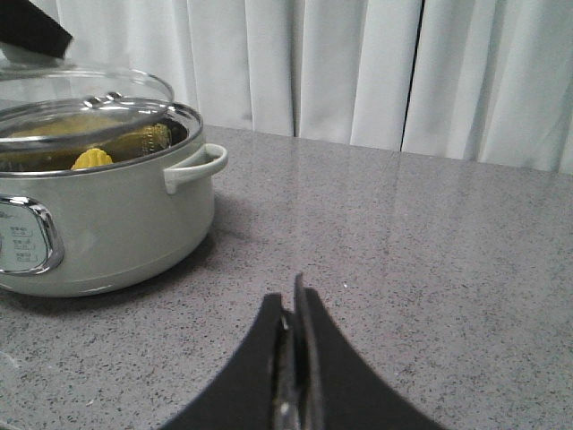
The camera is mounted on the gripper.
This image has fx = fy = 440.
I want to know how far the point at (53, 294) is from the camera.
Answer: I'd say 0.39 m.
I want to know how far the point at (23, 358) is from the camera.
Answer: I'd say 0.35 m.
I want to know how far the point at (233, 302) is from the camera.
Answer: I'd say 0.41 m.
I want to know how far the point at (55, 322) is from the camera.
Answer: I'd say 0.39 m.
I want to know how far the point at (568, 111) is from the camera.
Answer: I'd say 0.66 m.
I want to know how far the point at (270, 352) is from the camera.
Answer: I'd say 0.08 m.
